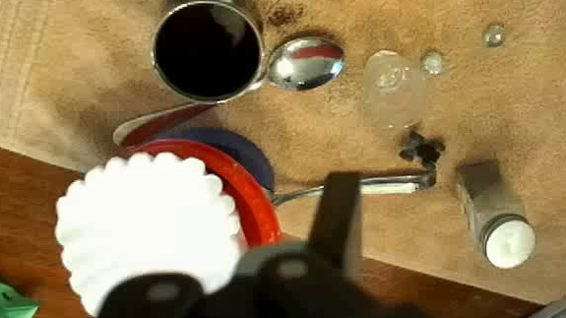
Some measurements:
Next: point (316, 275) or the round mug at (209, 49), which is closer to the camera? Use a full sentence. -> Between the round mug at (209, 49) and point (316, 275), the nearer to the camera turns out to be point (316, 275).
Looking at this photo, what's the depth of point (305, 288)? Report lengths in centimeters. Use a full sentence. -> The camera sees point (305, 288) at a depth of 11.2 cm.
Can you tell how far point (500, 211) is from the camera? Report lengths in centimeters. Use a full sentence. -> Point (500, 211) lies at roughly 55.3 cm from the camera.
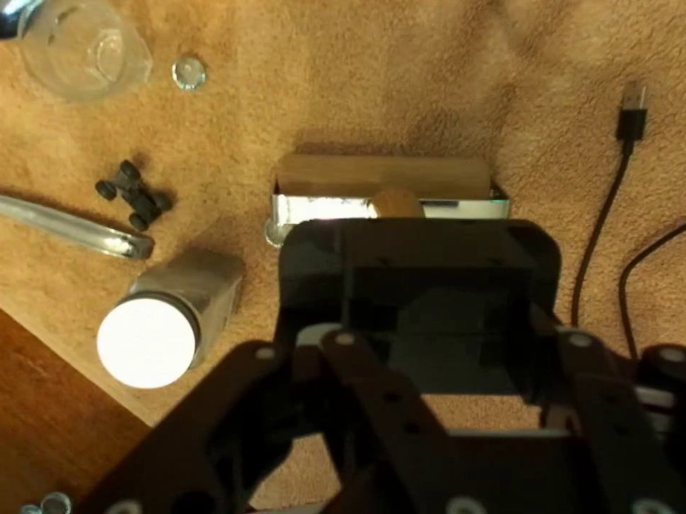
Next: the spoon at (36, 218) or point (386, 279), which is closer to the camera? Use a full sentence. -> Between point (386, 279) and the spoon at (36, 218), the nearer to the camera turns out to be point (386, 279).
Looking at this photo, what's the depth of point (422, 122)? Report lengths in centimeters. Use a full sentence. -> The camera sees point (422, 122) at a depth of 31.2 cm.
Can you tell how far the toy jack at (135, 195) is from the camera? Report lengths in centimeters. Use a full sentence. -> The toy jack at (135, 195) lies at roughly 30.9 cm from the camera.
